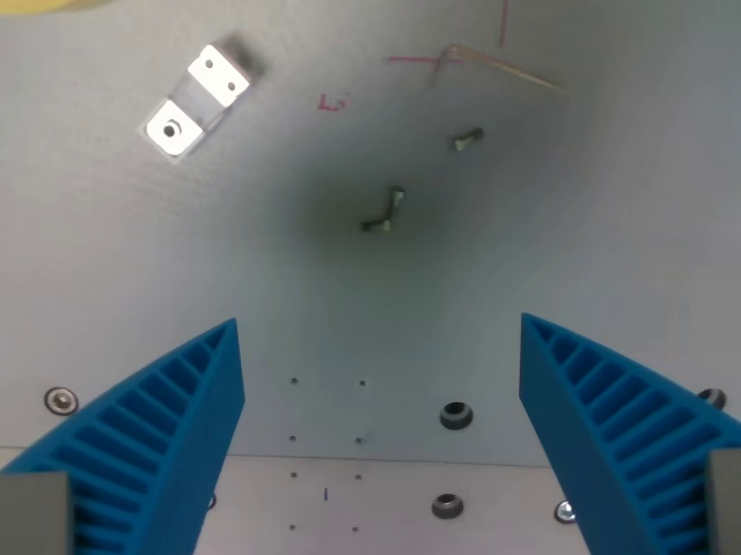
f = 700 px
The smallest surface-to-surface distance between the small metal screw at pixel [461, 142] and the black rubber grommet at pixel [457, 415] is 0.138 meters.
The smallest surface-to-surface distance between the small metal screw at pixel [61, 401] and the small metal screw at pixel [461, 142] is 0.237 meters.
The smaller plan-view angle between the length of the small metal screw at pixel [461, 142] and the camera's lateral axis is 25 deg.
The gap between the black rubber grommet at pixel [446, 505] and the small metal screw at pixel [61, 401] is 0.204 meters.
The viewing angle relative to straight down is 22 deg.
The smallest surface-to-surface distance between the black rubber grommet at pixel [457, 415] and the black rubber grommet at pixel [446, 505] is 0.043 meters.
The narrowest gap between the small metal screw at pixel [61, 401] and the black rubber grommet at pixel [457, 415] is 0.194 meters.
